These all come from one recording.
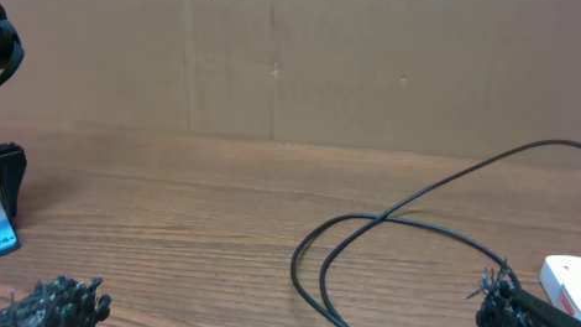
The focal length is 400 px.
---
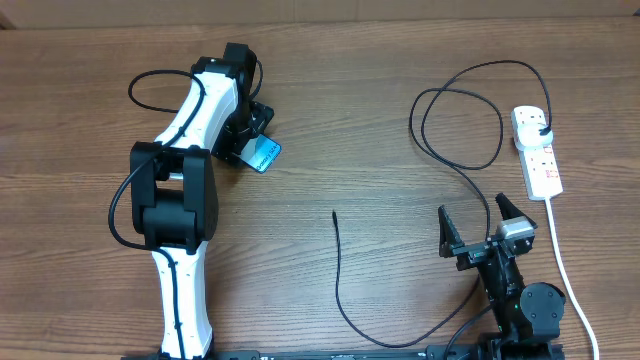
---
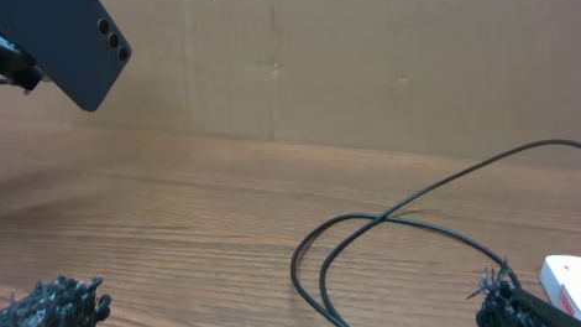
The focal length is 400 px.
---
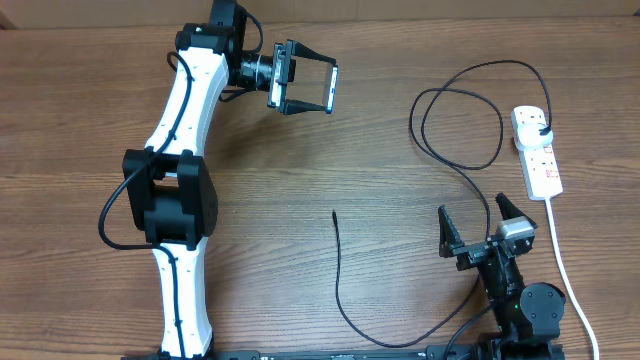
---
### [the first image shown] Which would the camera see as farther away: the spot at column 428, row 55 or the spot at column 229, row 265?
the spot at column 428, row 55

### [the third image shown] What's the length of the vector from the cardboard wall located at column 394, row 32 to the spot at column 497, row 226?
29 cm

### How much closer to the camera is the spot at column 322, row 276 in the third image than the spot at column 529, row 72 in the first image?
17 cm

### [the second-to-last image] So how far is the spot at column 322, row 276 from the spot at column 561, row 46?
44 cm

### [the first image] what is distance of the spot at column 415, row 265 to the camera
39 cm

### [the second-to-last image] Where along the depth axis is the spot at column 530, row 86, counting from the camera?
55 cm

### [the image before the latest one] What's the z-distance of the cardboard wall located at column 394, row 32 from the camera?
56 cm

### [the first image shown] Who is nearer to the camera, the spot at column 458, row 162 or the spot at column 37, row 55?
the spot at column 458, row 162

